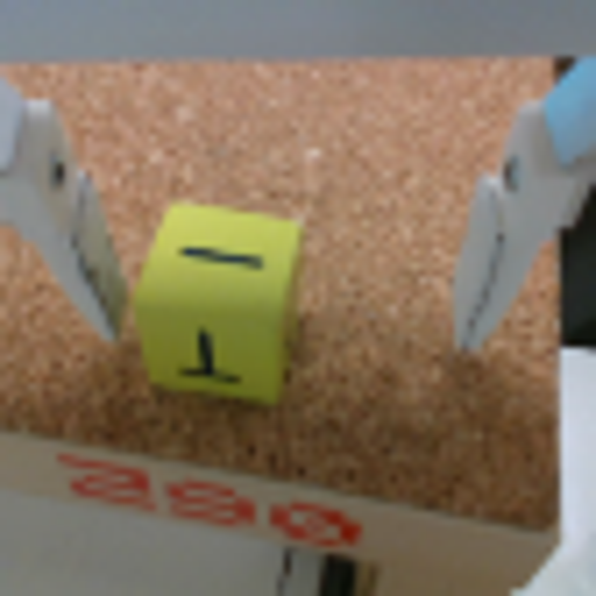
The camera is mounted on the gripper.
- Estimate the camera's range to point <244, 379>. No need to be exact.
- roughly 7 inches
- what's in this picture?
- a yellow-green cube with dark marks on it sits on a speckled brown, cork-like surface between the gripper's fingers.
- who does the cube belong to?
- can't tell from the photo
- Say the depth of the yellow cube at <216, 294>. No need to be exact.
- roughly 6 inches
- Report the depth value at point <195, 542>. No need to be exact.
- roughly 11 inches
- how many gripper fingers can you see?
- two
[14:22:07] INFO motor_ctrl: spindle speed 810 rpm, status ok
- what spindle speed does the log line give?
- 810 rpm
